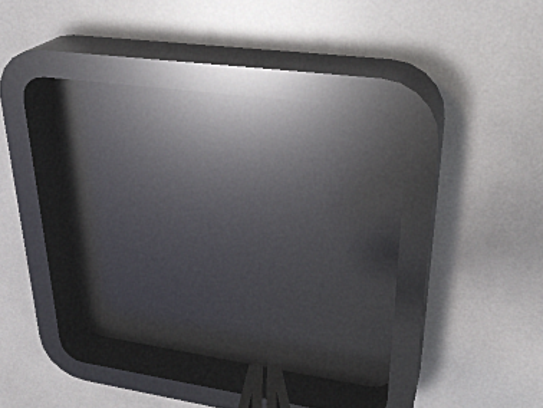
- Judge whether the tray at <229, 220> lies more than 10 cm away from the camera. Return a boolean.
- True
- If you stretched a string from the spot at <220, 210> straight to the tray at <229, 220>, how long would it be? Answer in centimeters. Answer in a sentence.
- The spot at <220, 210> and the tray at <229, 220> sit about 0.4 cm from each other.
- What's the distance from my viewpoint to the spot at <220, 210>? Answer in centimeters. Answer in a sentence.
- Seen from the camera, the spot at <220, 210> lies at a depth of 20.1 cm.
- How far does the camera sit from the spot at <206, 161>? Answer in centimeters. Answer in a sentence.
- Relative to the camera, the spot at <206, 161> sits at a depth of 19.6 cm.
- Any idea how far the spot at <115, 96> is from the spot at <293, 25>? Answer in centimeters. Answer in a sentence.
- Between the spot at <115, 96> and the spot at <293, 25>, the distance is 5.2 cm.
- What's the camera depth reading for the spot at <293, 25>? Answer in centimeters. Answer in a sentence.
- The range from the camera to the spot at <293, 25> is 17.6 cm.
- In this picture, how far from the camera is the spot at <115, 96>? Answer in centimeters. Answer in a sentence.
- Along the camera's viewing axis, the spot at <115, 96> is 19.5 cm out.
